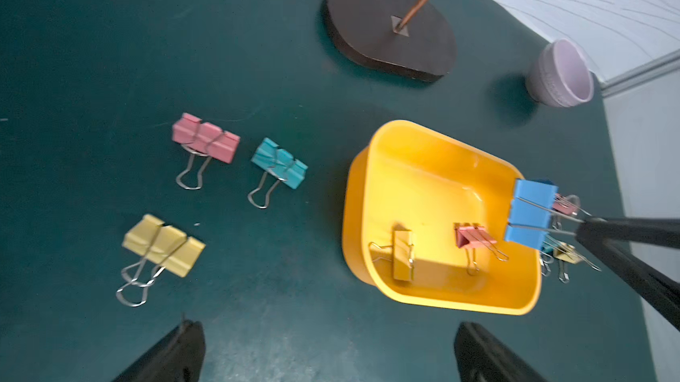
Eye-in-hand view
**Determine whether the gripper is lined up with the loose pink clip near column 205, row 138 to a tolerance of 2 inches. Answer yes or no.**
no

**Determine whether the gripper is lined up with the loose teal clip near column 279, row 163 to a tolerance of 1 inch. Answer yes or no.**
no

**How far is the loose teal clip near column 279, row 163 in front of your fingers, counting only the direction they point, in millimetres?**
The forward distance from the fingertips along the gripper's pointing direction to the loose teal clip near column 279, row 163 is 176 millimetres.

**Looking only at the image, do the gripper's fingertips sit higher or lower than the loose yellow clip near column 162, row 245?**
In the image, the gripper's fingertips appear lower than the loose yellow clip near column 162, row 245.

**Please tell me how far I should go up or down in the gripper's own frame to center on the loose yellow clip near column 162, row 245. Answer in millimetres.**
The up/down offset of the loose yellow clip near column 162, row 245 from the tool axis, in the tool frame, is 45 millimetres down.

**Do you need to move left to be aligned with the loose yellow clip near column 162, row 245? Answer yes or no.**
yes

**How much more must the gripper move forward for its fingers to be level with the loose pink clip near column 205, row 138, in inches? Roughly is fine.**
Projected onto the approach axis, the distance from the fingertips to the loose pink clip near column 205, row 138 comes to 7 inches.

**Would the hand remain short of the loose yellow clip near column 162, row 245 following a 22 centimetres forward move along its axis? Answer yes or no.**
no

